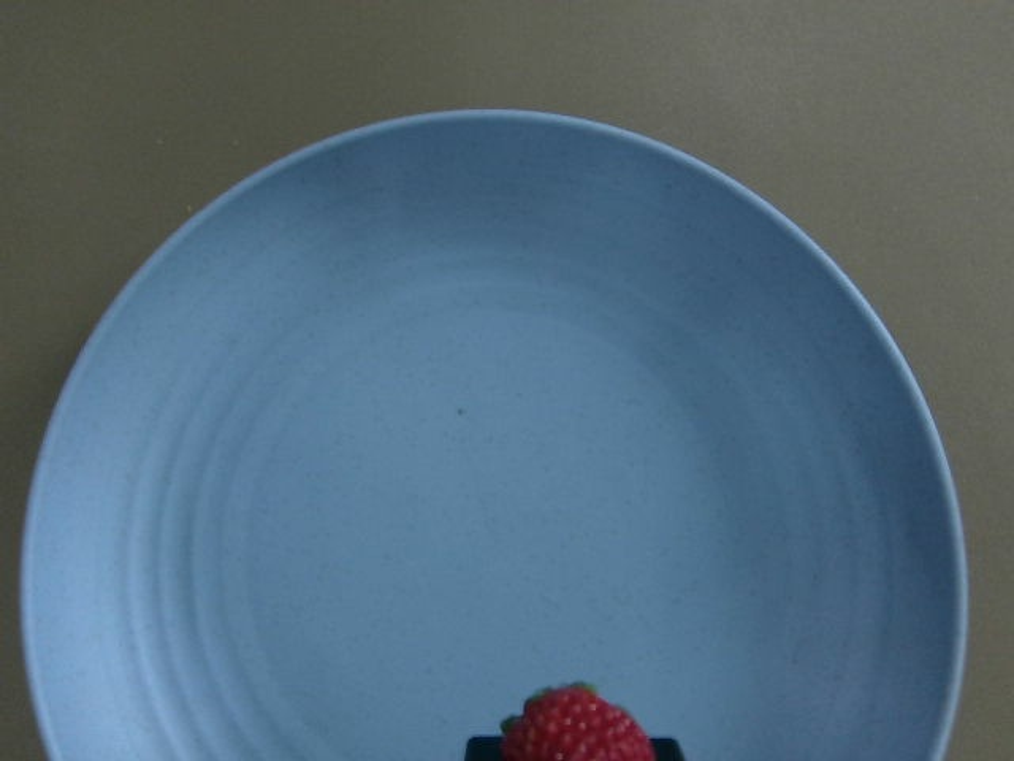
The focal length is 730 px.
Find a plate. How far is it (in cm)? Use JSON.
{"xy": [487, 408], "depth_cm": 20.4}
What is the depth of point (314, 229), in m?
0.197
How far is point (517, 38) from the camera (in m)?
0.220
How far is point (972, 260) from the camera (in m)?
0.205
